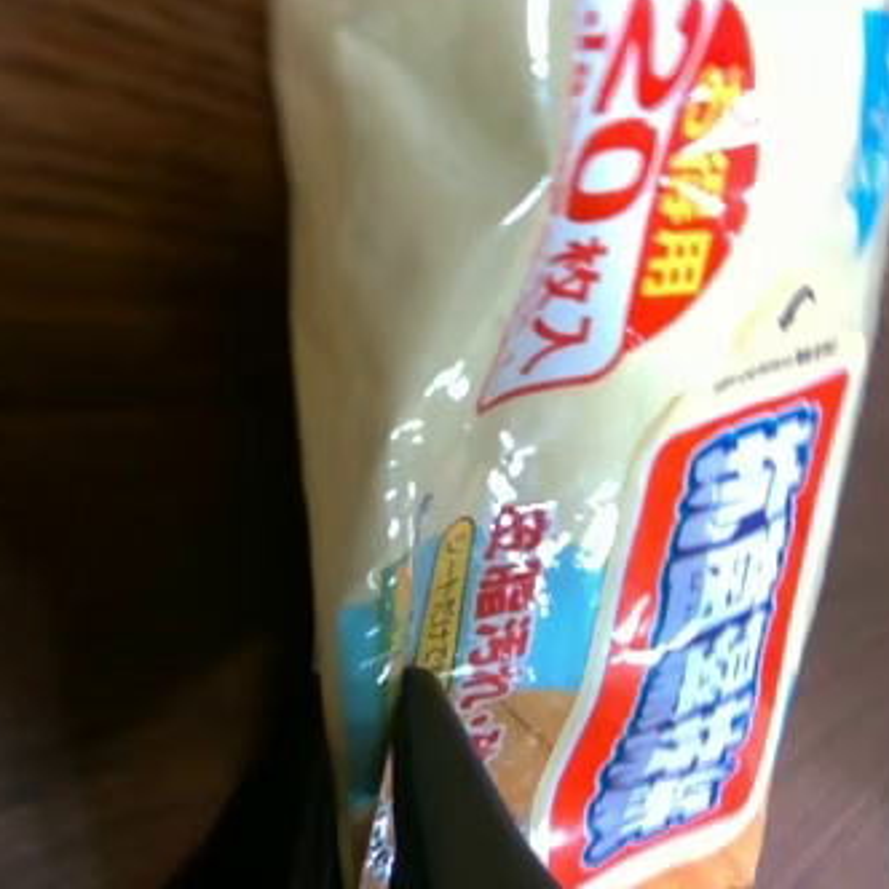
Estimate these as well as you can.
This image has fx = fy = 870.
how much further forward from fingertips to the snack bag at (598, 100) 0.9 inches.
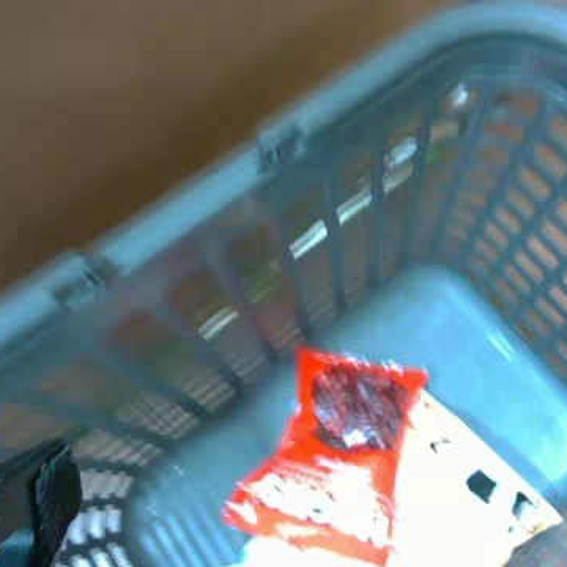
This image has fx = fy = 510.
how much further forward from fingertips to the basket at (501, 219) 10.9 inches.
